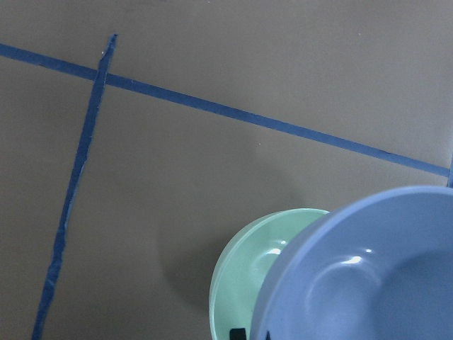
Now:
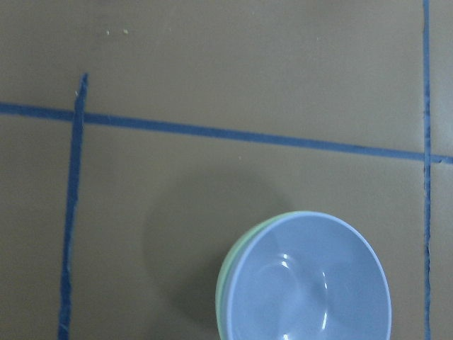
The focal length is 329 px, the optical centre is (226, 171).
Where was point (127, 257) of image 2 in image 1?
[130, 226]
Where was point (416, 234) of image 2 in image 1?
hidden
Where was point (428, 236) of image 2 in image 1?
hidden
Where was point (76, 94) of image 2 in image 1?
[103, 54]
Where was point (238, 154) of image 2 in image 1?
[258, 140]
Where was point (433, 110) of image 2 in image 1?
out of view
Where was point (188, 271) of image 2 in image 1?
[189, 251]
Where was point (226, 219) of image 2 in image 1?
[235, 205]
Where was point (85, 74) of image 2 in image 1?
[115, 34]
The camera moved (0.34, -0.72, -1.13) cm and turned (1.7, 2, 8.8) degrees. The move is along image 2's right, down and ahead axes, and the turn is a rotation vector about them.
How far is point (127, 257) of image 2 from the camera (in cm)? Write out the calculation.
Match in image 1: (130, 226)
Lens distortion: small
Corrected for the turn = (130, 226) rotated by (-1.7, -2, -8.8) degrees = (127, 252)
Disparity in y = 252 − 257 = -5 px, too small to triangulate
Estimated depth ≈ 29.9 cm
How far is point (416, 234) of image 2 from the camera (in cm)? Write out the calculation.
Match in image 1: hidden, so can't triangulate
Estimated depth ≈ 39.2 cm
